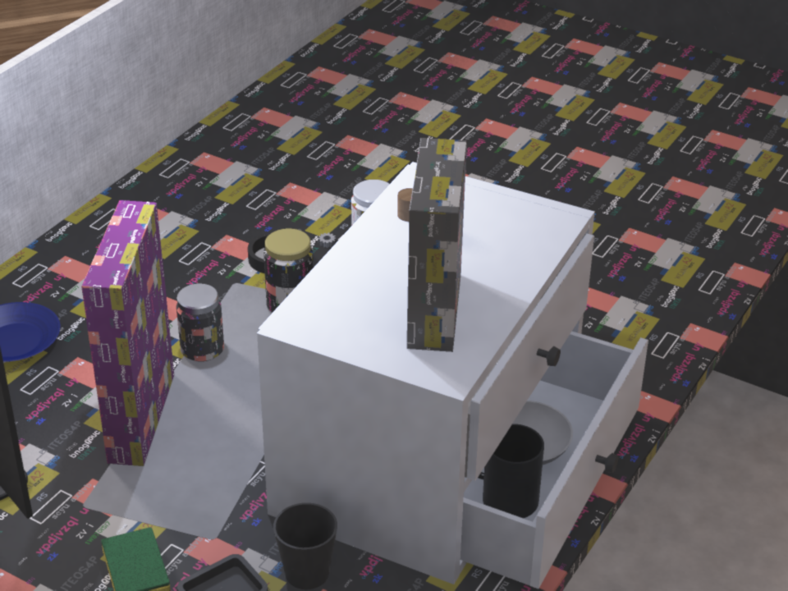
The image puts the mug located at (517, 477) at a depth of 2.03 metres.
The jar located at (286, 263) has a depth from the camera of 2.40 metres.
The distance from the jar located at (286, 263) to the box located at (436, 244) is 0.64 metres.
